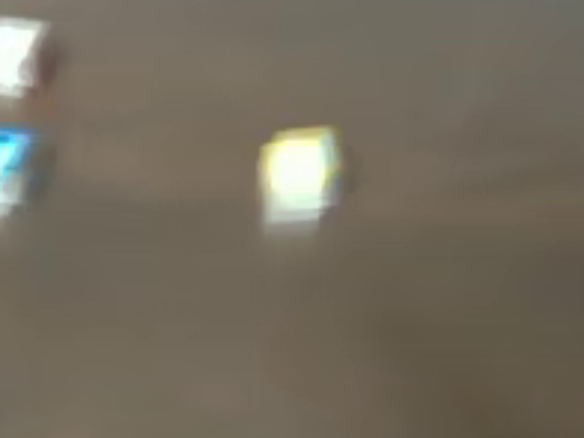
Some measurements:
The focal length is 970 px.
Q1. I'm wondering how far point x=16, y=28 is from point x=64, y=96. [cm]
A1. 7.4

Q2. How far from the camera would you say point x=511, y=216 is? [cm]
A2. 52.3

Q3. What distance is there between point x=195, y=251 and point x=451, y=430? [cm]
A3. 15.1

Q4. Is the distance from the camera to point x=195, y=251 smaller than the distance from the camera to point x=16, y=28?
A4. yes

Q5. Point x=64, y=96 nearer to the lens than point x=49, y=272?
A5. no

